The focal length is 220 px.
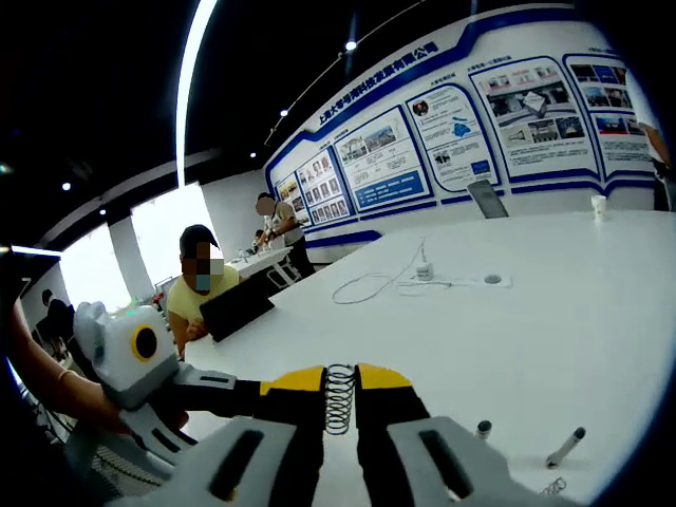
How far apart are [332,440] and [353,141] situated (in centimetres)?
295.1

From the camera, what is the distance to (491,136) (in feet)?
4.586

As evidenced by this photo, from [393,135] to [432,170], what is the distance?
598 millimetres

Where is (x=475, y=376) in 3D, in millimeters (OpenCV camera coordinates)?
(163, 140, 207)

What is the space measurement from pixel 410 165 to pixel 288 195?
2.749 metres

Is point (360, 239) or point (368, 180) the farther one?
point (360, 239)

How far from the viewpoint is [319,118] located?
2761mm

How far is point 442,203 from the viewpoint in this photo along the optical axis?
83.08 inches

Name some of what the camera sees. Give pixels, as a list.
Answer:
- spring (338, 399)
- pin (564, 446)

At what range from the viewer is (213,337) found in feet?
1.762

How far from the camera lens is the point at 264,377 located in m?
0.341

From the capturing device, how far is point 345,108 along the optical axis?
2370 millimetres

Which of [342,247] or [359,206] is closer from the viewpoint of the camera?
[359,206]

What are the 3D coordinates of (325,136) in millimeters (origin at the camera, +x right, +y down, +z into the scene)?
(-232, -1808, 2855)

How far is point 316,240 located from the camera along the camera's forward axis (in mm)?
4196

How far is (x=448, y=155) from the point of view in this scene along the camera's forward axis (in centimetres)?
181.5

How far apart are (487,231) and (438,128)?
1.631m

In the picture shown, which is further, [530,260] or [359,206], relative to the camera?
[359,206]
